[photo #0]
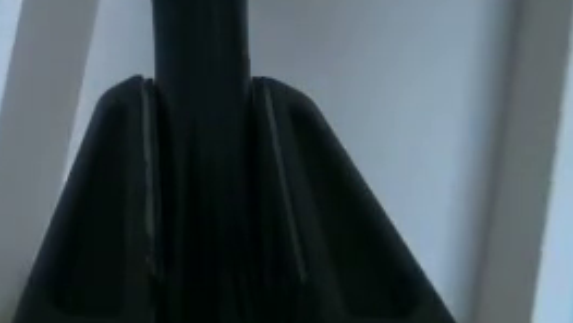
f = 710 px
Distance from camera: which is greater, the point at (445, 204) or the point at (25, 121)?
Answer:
The point at (445, 204).
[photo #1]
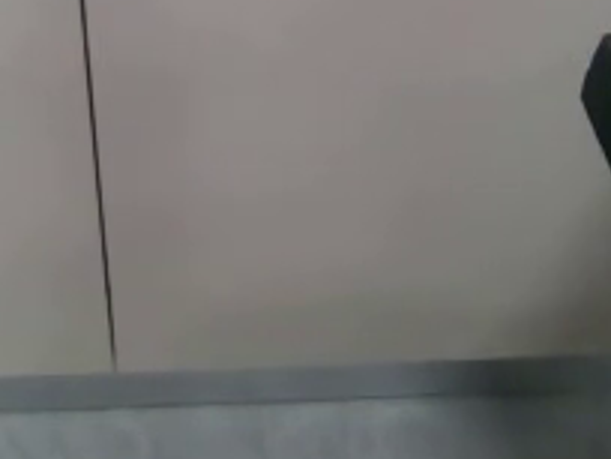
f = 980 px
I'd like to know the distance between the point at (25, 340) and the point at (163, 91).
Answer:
Roughly 25.6 cm.
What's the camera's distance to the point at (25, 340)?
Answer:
Roughly 75.3 cm.
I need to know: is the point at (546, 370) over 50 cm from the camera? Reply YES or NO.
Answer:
YES.
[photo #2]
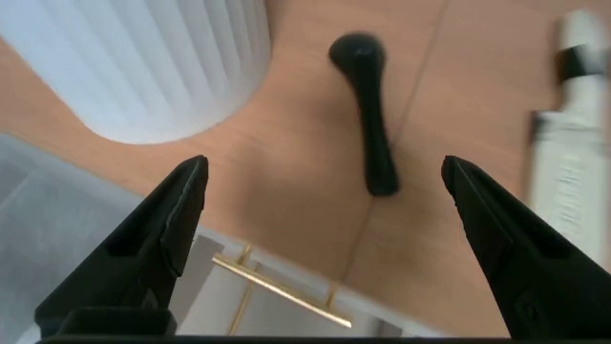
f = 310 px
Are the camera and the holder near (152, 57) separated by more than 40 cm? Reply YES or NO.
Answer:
NO.
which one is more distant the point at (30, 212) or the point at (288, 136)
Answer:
The point at (30, 212).
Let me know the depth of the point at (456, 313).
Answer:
Roughly 18.7 cm.
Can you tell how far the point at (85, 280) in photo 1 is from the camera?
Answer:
Roughly 71.9 cm.
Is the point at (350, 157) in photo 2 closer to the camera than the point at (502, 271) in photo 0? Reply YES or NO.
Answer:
YES.
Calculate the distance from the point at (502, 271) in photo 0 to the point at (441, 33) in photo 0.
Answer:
Roughly 17.8 cm.
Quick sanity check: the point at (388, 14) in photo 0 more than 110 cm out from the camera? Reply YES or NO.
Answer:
NO.
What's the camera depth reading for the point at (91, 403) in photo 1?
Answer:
Roughly 87.7 cm.
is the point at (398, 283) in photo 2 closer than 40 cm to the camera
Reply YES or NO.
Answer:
YES.
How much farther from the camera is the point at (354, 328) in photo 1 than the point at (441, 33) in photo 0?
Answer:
23.6 cm.
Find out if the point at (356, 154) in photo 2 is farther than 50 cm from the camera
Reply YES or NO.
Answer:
NO.
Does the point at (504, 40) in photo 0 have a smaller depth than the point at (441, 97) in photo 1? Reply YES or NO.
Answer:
YES.
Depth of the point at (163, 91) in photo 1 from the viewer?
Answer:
Roughly 61.6 cm.
